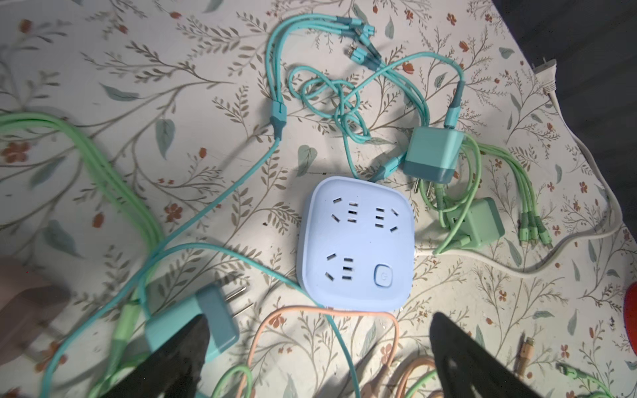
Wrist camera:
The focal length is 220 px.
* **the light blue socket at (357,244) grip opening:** 101 millimeters
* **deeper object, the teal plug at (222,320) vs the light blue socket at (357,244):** the light blue socket
